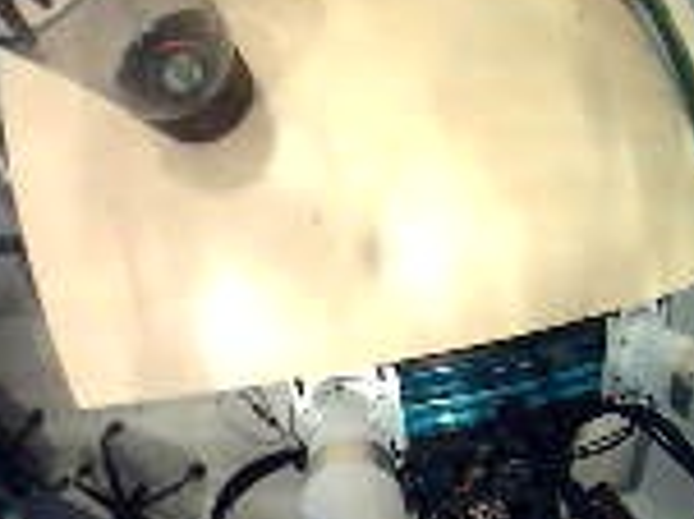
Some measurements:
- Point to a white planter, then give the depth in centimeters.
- I don't see the white planter anywhere in the frame.
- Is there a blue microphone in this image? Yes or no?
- No
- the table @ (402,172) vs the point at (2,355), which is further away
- The point at (2,355).
